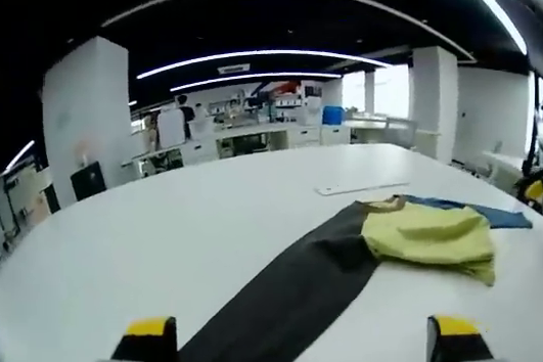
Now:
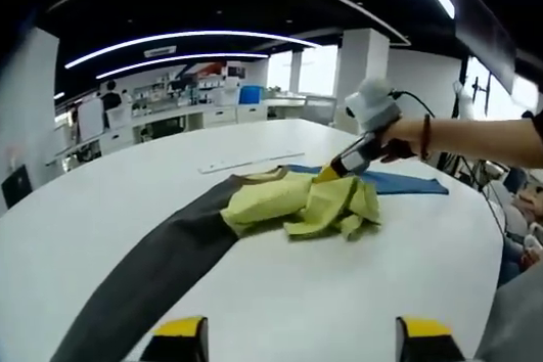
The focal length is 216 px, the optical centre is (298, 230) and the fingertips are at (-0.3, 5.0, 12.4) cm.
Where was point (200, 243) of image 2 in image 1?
[344, 266]
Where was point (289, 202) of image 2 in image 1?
[424, 234]
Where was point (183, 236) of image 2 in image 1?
[326, 257]
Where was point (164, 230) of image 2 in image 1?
[304, 250]
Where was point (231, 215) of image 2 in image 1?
[373, 241]
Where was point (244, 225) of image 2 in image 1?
[386, 253]
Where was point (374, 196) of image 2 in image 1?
[489, 233]
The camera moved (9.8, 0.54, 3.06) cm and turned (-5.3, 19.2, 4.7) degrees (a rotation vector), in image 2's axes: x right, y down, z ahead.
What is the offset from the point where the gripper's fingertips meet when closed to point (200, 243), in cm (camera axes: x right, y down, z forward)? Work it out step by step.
Match in image 1: (344, 266)
Lens distortion: too large to triangulate
Depth ≈ 26.3 cm
Right of the camera ≈ -12.9 cm
Down from the camera ≈ 1.8 cm
Offset = (right, down, depth) - fingertips = (-12.9, 1.8, 26.3) - (-0.3, 5.0, 12.4) = (-12.6, -3.2, 13.9) cm
Would closing now pinch that exact spot? no
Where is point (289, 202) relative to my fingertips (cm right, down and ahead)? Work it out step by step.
Match in image 1: (424, 234)
Lens distortion: too large to triangulate
Depth ≈ 31.0 cm
Right of the camera = (x - centre x) · depth / focal length = (289 - 298) · 31.0 / 216 = -1.3 cm
Down from the camera = (y - centre y) · depth / focal length = (202 - 230) · 31.0 / 216 = -4.0 cm
Offset = (right, down, depth) - fingertips = (-1.3, -4.0, 31.0) - (-0.3, 5.0, 12.4) = (-1.0, -9.0, 18.6) cm
Would closing now pinch that exact spot? no
